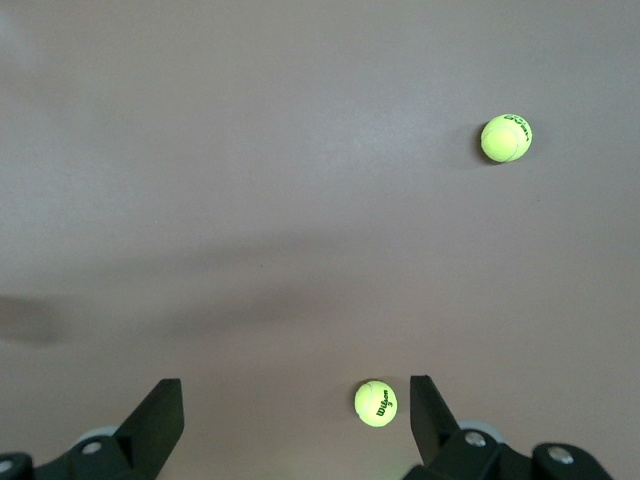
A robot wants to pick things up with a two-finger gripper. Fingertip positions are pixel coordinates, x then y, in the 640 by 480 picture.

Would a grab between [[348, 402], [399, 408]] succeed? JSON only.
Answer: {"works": true}

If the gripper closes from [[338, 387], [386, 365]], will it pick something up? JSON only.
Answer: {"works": false, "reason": "misses"}

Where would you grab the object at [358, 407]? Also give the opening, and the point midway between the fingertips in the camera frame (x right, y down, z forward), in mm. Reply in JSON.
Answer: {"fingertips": [[349, 405], [401, 395]], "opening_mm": 85, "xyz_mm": [86, 258, 626]}

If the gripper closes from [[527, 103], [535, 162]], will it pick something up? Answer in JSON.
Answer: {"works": false, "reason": "slips"}

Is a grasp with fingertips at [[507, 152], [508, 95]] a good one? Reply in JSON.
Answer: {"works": false, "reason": "finger_hits_object"}

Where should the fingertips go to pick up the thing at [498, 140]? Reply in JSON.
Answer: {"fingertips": [[498, 109], [506, 168]]}

